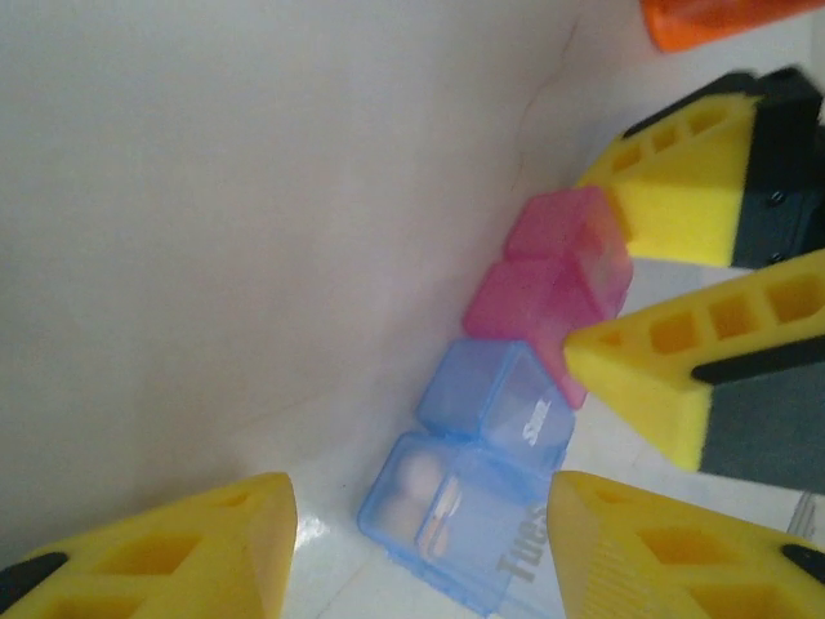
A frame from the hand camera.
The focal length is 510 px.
When it comes to actual width, the wider of the blue box at pixel (491, 393) and the pale round blob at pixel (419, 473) is the blue box.
The side of the image the orange cylindrical plastic bottle must move toward to reach the pale round blob is the left.
The side of the image the blue box at pixel (491, 393) must move toward to reach the orange cylindrical plastic bottle is the right.
Vertical direction in the photo, the orange cylindrical plastic bottle to the pale round blob: down.
Along the image's vertical axis, the orange cylindrical plastic bottle is displaced from the blue box at pixel (491, 393) in this direction: up.
